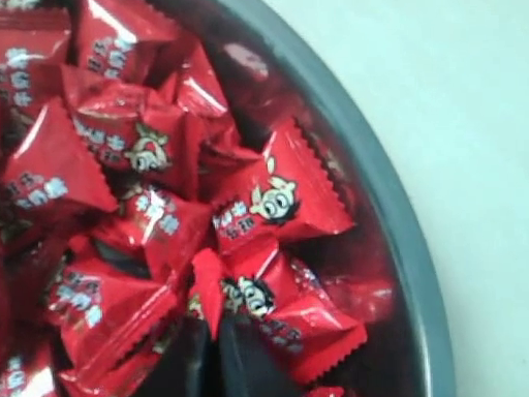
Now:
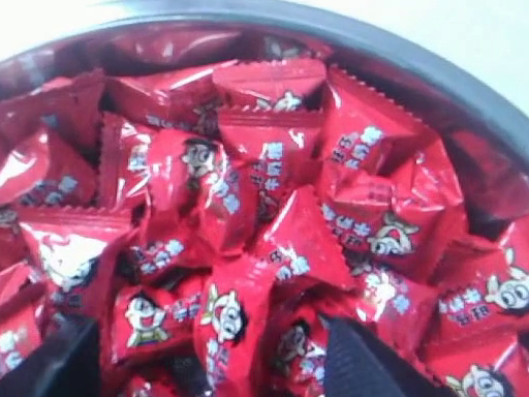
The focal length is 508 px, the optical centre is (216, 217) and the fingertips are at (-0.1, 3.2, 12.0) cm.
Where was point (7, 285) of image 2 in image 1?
out of view
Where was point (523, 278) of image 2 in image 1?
[283, 187]
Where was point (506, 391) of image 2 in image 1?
[266, 298]
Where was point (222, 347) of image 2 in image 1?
out of view
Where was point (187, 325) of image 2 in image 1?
out of view
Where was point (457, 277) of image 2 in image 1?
[225, 191]
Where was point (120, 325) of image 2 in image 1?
out of view
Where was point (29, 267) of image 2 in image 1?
out of view
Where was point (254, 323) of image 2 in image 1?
out of view
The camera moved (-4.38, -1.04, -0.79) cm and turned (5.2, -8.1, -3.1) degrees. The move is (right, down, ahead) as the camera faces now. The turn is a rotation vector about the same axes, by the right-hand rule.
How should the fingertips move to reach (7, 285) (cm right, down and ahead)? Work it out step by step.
In image 1: out of view, so can't triangulate
Depth by eye ~ 13.8 cm
Right of the camera = (x - centre x) * depth / focal length = (7 - 216) * 13.8 / 508 = -5.7 cm
Down from the camera = (y - centre y) * depth / focal length = (285 - 217) * 13.8 / 508 = 1.8 cm
Offset = (right, down, depth) - fingertips = (-5.7, 1.8, 13.8) - (-0.1, 3.2, 12.0) = (-5.6, -1.4, 1.8) cm
Would the fingertips close on that exact spot? no
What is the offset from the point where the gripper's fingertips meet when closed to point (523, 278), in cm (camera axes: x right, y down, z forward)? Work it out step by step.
In image 1: (283, 187)
Lens distortion: small
With the camera's turn undone = (283, 187) rotated by (-5.2, 8.1, 3.1) degrees = (358, 239)
Parallax in x = 358 - 523 = -165 px
Pixels from centre = 358 - 216 = 142 px
Depth = (focal length * move right - pixels from centre * move ahead) / parallax = (508 * (-4.38) - 142 * (-0.79)) / (-165) = (-2225.04 - (-112.18)) / (-165) = -2112.86 / (-165) = 12.8 cm
Right of the camera = (x - centre x) * depth / focal length = (523 - 216) * 12.8 / 508 = 7.7 cm
Down from the camera = (y - centre y) * depth / focal length = (278 - 217) * 12.8 / 508 = 1.5 cm
Offset = (right, down, depth) - fingertips = (7.7, 1.5, 12.8) - (-0.1, 3.2, 12.0) = (7.8, -1.7, 0.8) cm
Would the fingertips close on that exact spot? no
